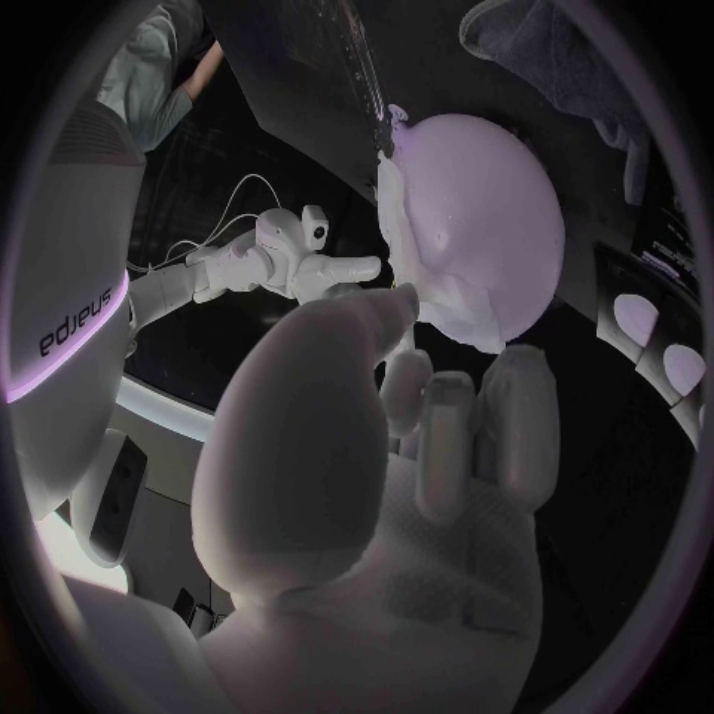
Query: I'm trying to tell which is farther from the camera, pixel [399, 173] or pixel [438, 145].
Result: pixel [399, 173]
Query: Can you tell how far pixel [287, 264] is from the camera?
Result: approx. 28.1 centimetres
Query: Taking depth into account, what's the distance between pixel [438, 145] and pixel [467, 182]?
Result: approx. 2.7 centimetres
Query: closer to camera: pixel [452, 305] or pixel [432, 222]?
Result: pixel [432, 222]
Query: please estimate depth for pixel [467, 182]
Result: approx. 9.2 centimetres
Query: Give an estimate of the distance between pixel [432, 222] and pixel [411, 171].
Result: approx. 3.1 centimetres
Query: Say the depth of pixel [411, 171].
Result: approx. 10.8 centimetres
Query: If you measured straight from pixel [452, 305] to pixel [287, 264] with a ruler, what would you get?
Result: approx. 24.2 centimetres
